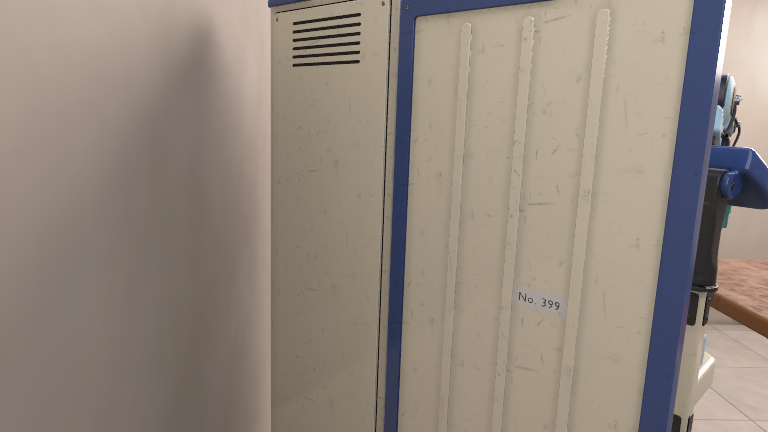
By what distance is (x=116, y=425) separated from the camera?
513mm

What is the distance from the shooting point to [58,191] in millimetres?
404

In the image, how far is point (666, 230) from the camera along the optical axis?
453 mm

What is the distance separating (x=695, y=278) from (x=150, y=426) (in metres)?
0.67

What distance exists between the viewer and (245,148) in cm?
101.9

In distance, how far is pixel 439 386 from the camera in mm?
644

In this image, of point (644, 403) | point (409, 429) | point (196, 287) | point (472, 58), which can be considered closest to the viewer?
point (644, 403)

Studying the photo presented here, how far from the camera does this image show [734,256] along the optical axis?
3.62 metres

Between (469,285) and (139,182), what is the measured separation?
1.170 ft

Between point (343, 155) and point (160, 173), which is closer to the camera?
point (160, 173)

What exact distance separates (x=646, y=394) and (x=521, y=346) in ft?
0.41

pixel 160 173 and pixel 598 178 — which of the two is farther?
pixel 160 173

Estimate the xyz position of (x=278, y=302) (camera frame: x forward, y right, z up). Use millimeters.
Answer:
(849, -162, -133)

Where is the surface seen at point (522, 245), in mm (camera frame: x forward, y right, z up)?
(550, 138, -29)

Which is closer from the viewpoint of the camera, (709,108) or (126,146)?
(709,108)

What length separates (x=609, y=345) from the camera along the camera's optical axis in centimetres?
49.9

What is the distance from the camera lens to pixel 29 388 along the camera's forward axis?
376 millimetres

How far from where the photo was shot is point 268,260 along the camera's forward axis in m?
1.30

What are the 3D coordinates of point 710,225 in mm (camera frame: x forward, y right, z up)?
(681, 403, -12)

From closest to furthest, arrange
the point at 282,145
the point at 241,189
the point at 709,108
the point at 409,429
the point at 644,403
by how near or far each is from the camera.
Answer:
the point at 709,108 → the point at 644,403 → the point at 409,429 → the point at 282,145 → the point at 241,189

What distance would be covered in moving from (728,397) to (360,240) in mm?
2772

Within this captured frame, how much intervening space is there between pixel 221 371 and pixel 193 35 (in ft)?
1.70

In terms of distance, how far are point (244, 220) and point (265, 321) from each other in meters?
0.35
